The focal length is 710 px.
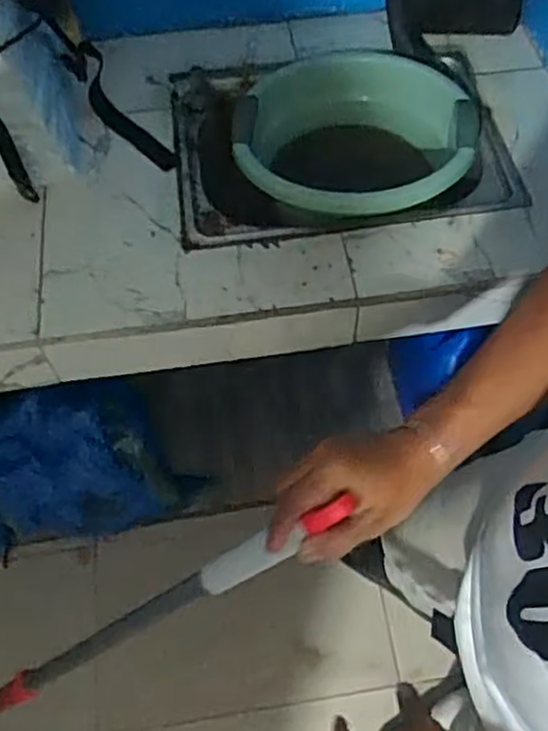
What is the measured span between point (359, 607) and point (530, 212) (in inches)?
33.91

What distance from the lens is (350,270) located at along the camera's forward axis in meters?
0.92

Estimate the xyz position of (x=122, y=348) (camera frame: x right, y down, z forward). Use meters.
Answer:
(-0.192, -0.022, 0.913)

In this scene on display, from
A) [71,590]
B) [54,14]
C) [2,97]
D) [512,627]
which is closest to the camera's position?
[512,627]

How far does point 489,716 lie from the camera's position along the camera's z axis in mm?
636

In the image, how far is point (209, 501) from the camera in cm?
162.4

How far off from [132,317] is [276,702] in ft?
2.97

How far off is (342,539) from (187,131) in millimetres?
792

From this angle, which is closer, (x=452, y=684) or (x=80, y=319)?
(x=80, y=319)

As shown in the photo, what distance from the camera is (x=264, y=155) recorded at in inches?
46.22

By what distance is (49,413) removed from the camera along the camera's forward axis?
132.0cm

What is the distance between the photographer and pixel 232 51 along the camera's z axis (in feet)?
3.69

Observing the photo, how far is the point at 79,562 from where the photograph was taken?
5.242 feet

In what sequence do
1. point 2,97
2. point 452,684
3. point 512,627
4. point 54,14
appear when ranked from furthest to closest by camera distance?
point 452,684 → point 54,14 → point 2,97 → point 512,627

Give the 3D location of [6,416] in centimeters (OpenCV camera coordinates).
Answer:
(-47.2, 8.9, 128.3)

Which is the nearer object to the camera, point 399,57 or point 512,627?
point 512,627

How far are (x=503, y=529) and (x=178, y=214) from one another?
64.7 centimetres

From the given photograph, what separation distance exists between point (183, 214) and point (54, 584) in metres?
0.98

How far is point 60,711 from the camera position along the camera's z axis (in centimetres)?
139.0

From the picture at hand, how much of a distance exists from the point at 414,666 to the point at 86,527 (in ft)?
2.33

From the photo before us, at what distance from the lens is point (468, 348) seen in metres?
1.28

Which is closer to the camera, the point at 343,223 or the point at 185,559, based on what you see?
the point at 343,223

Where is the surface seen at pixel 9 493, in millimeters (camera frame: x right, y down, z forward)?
(-495, 239, 1367)
